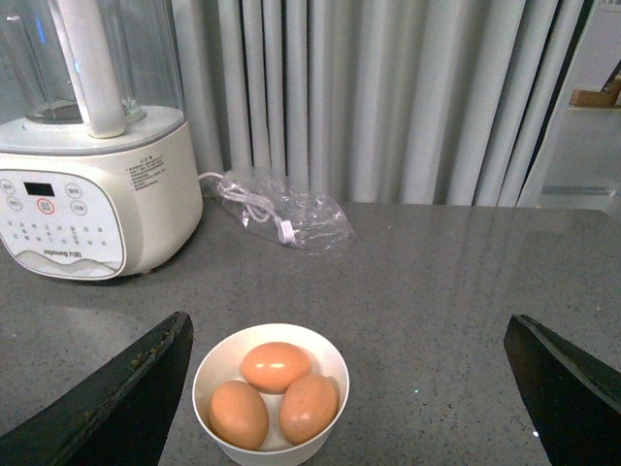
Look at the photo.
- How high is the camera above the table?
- It's 289 millimetres up.
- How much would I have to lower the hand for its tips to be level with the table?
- I'd estimate 220 millimetres.
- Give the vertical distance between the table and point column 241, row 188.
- It's 33 millimetres up.
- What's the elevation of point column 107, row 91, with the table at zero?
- Its height is 224 millimetres.
